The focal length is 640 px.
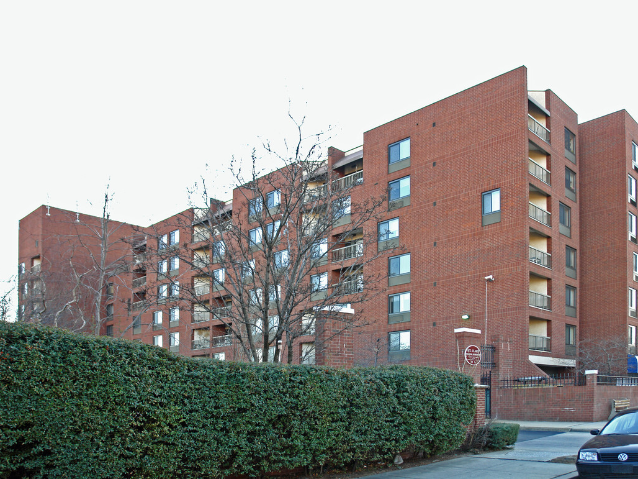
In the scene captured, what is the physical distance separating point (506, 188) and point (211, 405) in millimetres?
25446

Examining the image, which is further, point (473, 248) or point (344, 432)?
point (473, 248)

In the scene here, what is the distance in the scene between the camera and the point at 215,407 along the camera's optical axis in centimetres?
965

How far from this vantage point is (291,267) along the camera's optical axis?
48.4ft

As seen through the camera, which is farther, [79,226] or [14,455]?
[79,226]

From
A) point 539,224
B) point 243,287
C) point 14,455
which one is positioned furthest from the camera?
point 539,224

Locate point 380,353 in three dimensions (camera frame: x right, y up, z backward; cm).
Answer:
(342, -628, -3525)

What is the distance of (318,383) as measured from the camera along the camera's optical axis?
1114 cm

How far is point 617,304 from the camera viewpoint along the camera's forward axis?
35.4 meters

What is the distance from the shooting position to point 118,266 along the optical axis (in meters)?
17.5

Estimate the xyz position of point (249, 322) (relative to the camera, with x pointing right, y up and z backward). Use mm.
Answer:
(-1478, -1766, -13646)

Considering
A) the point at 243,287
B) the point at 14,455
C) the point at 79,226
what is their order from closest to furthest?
the point at 14,455 → the point at 243,287 → the point at 79,226

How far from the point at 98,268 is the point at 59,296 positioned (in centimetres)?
1352

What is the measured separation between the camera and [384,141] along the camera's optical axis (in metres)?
38.5

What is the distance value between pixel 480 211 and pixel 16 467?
28.4 metres

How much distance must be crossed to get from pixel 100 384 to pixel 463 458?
29.3 ft

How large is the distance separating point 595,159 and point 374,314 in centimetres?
1612

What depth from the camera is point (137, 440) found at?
343 inches

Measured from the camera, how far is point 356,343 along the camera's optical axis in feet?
119

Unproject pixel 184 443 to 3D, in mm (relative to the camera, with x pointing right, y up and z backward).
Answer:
(-1908, -2896, -9174)

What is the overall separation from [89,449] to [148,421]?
93 centimetres

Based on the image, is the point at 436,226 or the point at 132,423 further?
the point at 436,226

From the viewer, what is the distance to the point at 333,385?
450 inches
